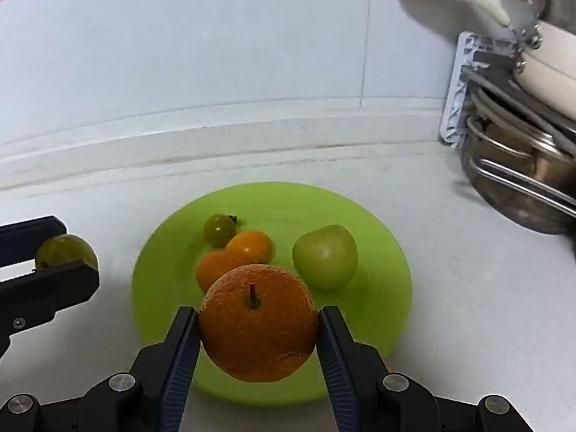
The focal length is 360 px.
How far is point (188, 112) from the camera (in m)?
0.41
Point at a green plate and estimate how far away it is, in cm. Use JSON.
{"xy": [372, 302], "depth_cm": 25.4}
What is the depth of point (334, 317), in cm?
10.4
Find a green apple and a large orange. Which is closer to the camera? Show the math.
Green apple: pixel (325, 256), depth ≈ 25.2 cm
Large orange: pixel (257, 315), depth ≈ 10.1 cm
Compare the depths: 10.1 < 25.2
Closer: large orange
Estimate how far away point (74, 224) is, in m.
0.35
